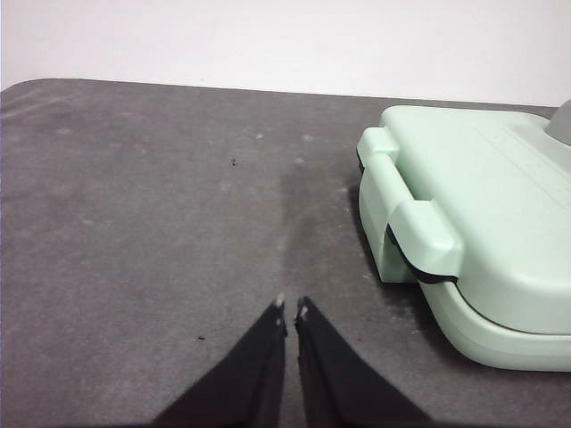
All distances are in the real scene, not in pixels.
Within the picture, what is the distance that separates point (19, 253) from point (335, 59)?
0.54 metres

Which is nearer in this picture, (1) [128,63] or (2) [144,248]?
(2) [144,248]

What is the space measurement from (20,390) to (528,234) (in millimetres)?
286

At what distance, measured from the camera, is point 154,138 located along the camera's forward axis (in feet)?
1.61

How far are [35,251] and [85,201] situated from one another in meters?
0.07

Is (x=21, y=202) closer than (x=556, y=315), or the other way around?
(x=556, y=315)

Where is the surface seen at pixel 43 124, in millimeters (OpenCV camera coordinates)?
(-308, -112, 504)

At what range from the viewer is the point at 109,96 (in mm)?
608

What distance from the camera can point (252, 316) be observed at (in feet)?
0.89

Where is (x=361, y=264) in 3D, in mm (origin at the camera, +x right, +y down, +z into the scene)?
(56, 40, 324)

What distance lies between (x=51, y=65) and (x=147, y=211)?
0.44m

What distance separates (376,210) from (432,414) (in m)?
0.14

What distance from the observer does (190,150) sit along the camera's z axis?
47.3 cm

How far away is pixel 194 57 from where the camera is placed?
652 mm

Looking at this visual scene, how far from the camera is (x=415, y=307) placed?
0.29 metres

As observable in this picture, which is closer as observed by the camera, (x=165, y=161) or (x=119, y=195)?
(x=119, y=195)

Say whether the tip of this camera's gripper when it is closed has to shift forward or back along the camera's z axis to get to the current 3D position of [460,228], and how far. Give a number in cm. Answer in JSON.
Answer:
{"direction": "forward", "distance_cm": 10.6}

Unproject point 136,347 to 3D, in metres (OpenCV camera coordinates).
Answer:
(-0.094, 0.080, 0.245)

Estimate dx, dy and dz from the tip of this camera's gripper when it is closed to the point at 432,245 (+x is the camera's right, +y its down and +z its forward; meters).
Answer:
(0.077, -0.012, 0.102)

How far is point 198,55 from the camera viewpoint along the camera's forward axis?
2.135 feet

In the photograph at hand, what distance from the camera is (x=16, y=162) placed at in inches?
16.44

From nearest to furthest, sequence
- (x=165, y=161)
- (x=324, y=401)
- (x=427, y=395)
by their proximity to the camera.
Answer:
1. (x=324, y=401)
2. (x=427, y=395)
3. (x=165, y=161)

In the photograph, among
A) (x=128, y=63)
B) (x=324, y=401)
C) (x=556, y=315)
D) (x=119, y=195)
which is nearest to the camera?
(x=324, y=401)

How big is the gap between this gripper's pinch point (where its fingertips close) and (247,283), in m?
0.18

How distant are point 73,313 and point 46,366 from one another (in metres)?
0.04

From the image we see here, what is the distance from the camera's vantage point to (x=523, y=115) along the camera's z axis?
387 mm

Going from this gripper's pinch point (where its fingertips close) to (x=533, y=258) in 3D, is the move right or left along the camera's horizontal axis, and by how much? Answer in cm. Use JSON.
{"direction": "right", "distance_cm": 12.0}
